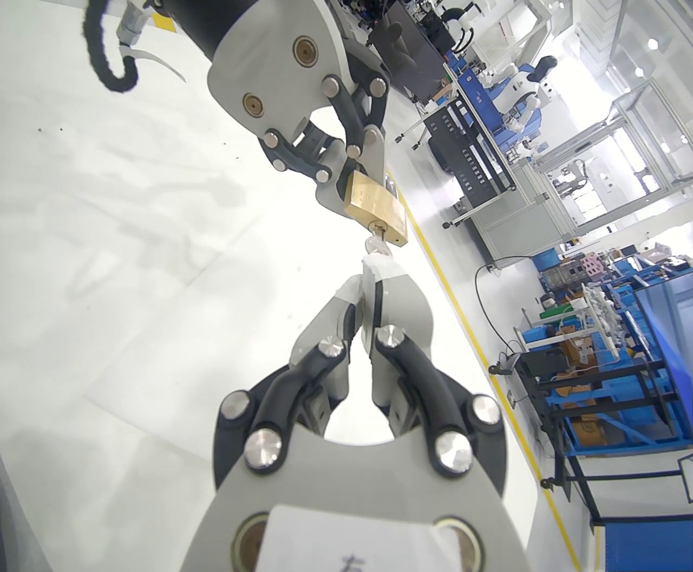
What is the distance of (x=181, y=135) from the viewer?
297mm

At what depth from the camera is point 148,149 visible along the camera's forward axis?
0.265m

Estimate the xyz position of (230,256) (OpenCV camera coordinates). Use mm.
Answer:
(-135, -18, 283)

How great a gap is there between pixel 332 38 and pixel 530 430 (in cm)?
295.0

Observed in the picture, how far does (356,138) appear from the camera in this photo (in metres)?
0.162

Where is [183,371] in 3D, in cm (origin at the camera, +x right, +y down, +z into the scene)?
(-14.6, 8.7, 21.4)

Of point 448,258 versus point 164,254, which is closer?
point 164,254

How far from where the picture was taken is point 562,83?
457.2 cm

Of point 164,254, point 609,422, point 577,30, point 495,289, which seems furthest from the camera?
point 577,30

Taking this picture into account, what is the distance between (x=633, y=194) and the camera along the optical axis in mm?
2270

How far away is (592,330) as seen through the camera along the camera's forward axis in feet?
7.554

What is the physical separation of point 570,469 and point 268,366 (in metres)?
3.405

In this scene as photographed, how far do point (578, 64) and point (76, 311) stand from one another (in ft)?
24.161

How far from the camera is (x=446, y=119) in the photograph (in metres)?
2.475

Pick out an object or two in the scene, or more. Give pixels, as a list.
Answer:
- white label (352, 545)

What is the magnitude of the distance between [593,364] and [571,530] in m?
1.505

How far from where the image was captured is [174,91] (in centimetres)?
31.0

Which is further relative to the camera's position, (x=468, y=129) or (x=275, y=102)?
(x=468, y=129)
